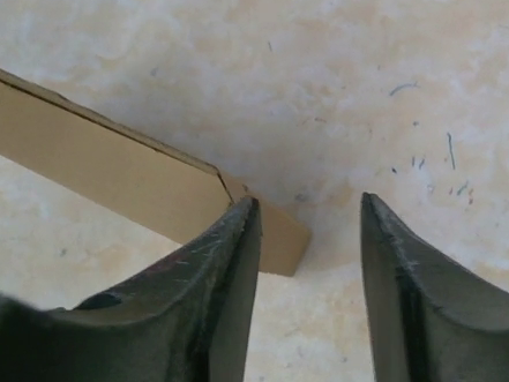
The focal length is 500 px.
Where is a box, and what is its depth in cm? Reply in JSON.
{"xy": [165, 189], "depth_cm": 20.0}
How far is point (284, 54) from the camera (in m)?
0.37
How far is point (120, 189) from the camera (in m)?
0.20
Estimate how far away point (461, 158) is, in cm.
32.1
